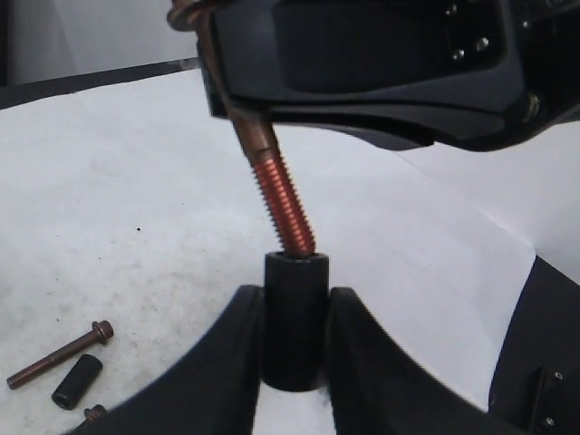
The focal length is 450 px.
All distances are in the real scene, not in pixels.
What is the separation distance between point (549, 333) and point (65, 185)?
1.938 feet

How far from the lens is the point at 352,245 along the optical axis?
55.0 cm

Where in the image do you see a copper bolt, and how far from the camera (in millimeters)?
[282, 204], 117 millimeters

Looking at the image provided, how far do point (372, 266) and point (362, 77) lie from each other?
44.2cm

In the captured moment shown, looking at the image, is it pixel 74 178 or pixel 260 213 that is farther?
pixel 260 213

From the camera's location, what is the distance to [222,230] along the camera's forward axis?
19.24 inches

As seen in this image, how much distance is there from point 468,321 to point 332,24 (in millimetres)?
494

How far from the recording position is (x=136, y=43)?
98.5cm

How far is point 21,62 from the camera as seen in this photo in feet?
4.083

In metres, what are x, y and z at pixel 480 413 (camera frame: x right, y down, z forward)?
(0.027, 0.031, 0.065)

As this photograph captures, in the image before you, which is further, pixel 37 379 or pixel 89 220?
pixel 89 220

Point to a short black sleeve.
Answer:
[295,319]

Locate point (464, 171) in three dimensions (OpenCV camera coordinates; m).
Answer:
(0.278, -0.042, 0.720)

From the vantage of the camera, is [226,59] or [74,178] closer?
[226,59]

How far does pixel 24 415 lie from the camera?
29.8 cm

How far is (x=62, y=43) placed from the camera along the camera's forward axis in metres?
1.113

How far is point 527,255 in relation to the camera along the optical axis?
68.1 cm

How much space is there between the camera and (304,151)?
67.2 cm

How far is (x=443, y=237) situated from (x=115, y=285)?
441 millimetres
